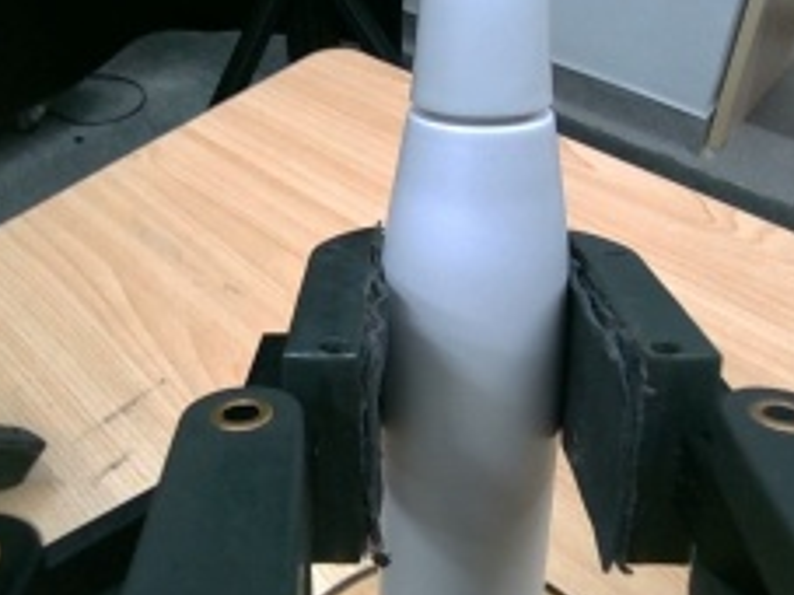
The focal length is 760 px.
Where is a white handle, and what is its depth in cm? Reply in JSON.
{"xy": [477, 176], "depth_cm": 8.1}
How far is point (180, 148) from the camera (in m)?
0.446
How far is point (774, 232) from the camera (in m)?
0.383
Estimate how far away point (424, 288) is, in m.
0.086
